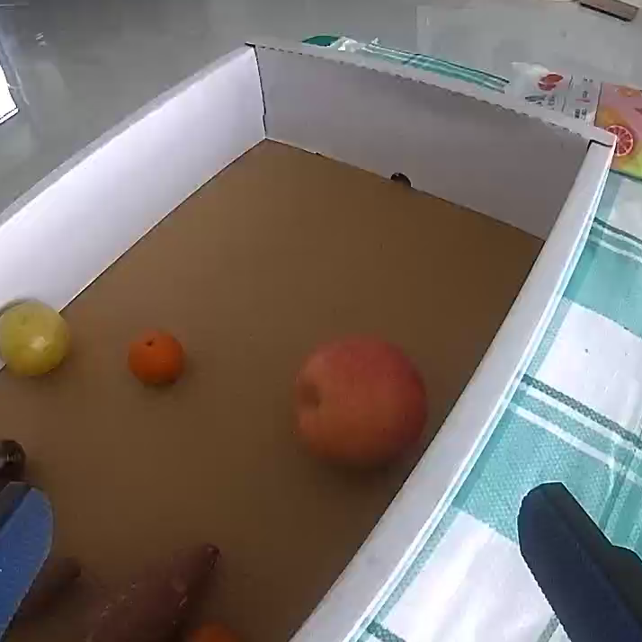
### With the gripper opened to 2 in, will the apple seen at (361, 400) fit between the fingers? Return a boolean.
False

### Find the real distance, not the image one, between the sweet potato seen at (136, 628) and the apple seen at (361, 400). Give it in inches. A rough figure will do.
About 6 in

